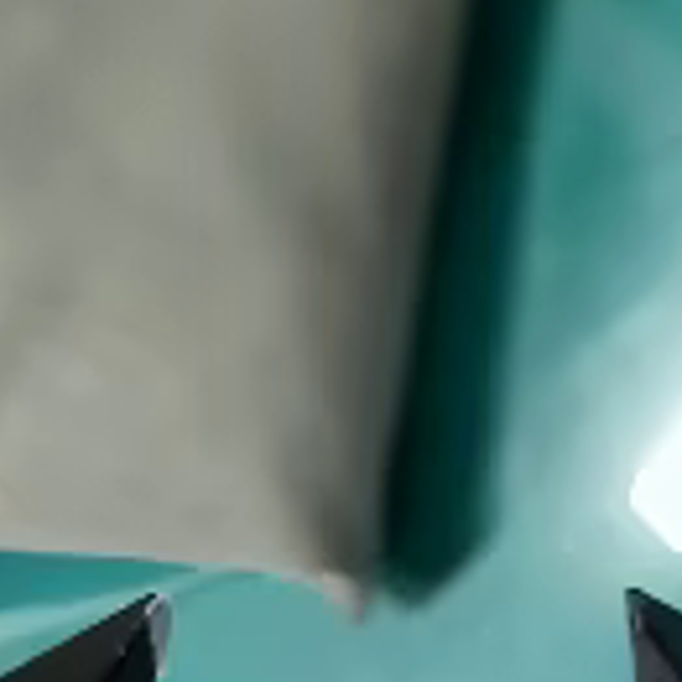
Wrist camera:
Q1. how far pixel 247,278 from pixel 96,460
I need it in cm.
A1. 7.0

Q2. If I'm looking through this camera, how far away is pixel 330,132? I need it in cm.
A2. 23.4

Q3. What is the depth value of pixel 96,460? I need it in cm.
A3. 29.0

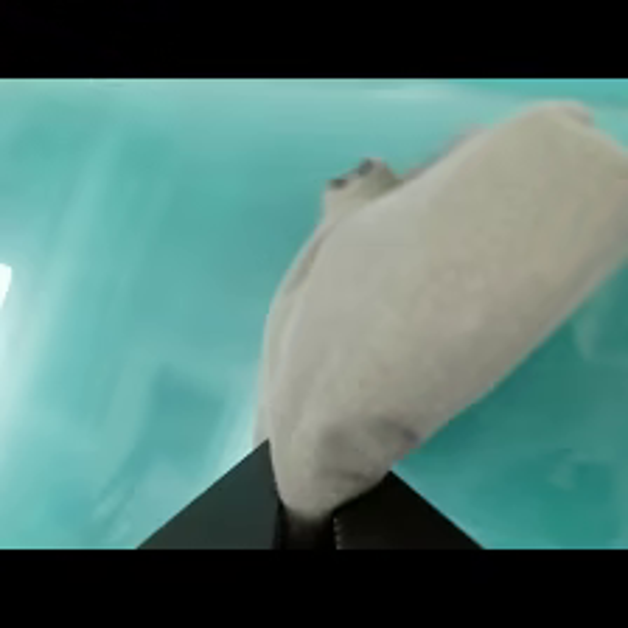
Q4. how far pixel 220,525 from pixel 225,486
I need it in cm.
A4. 1.6

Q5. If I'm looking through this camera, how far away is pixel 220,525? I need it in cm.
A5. 11.2

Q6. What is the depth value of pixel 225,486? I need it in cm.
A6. 12.8

